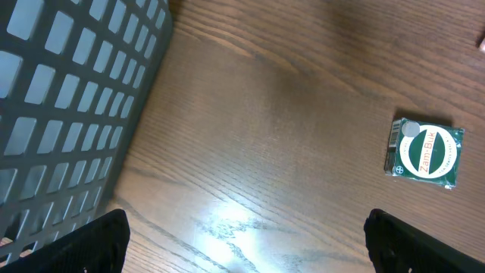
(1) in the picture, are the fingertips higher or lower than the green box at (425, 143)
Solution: lower
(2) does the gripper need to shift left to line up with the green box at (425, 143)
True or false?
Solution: false
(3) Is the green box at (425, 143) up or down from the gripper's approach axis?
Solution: down
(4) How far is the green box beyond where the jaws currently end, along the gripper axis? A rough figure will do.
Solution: 16 centimeters
